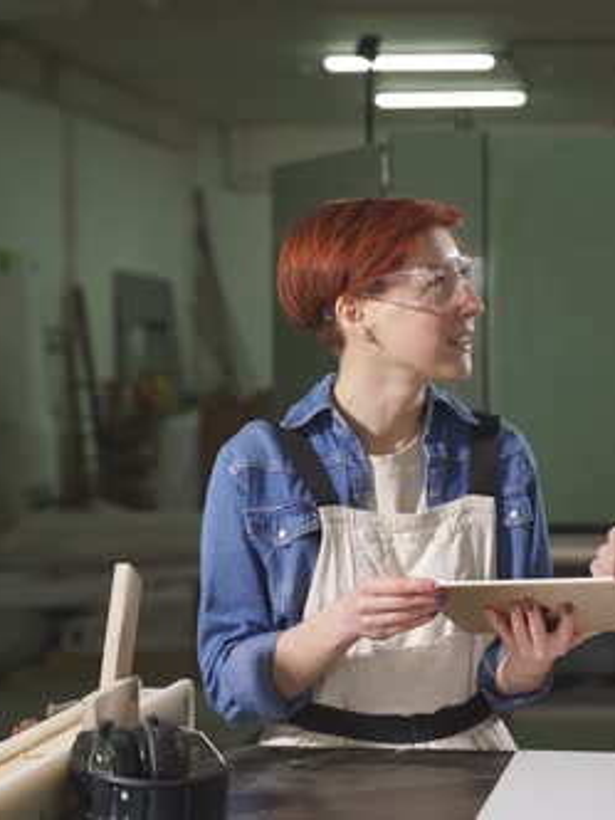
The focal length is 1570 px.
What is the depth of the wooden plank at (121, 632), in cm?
162.6
